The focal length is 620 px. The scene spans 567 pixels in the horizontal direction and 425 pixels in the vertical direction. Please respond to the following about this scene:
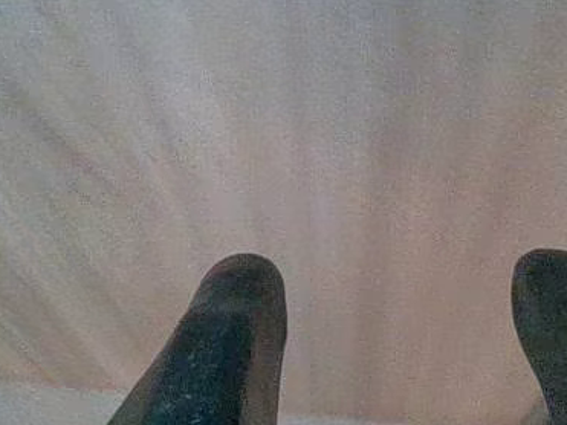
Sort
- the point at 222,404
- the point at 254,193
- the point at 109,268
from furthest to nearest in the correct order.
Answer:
the point at 109,268
the point at 254,193
the point at 222,404

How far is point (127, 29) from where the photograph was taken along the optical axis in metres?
0.189

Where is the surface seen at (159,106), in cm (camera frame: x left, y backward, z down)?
(4.1, -21.1, -3.5)

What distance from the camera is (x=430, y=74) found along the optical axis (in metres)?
0.181

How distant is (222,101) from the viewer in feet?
0.669

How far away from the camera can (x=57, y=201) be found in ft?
0.857

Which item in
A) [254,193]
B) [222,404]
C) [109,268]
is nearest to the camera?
[222,404]

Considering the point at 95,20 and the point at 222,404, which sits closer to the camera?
the point at 222,404

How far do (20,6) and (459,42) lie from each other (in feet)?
0.422

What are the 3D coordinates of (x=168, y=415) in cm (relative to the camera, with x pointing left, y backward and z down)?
(1.1, -6.0, 2.0)

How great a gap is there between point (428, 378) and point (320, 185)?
163mm

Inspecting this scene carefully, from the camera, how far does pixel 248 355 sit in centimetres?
6.8

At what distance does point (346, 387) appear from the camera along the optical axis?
14.07 inches

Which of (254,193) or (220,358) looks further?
(254,193)

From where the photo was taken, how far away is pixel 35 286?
0.323 metres

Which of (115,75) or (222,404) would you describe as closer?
(222,404)

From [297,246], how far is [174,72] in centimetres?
9.2

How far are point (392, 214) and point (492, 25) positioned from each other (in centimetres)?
8.6

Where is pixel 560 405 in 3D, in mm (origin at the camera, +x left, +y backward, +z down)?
(-38, -80, 27)

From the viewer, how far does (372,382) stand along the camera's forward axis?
0.349 m

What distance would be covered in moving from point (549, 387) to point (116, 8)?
6.15 inches

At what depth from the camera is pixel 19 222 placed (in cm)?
27.9

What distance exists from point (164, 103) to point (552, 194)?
0.138m
